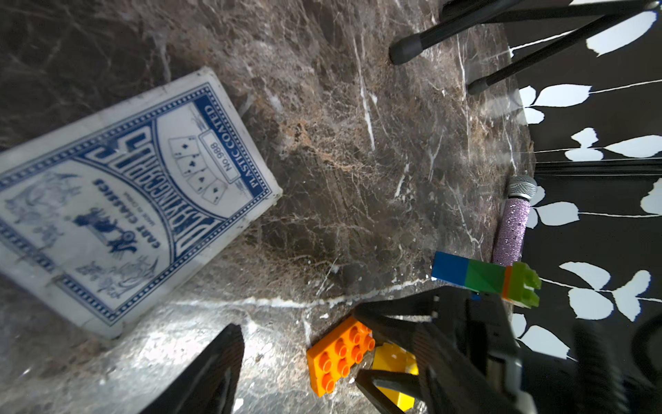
**Would a move to the left bring the gripper in line with the half-built fork near <480, 276>? (Y/N)**
N.

**Q: how far are the fingertips from the card box near <125, 200>?**
3.5 inches.

**Along the gripper's pointing direction, how far is the fingertip plane from the half-built fork near <480, 276>?**
5.3 inches.

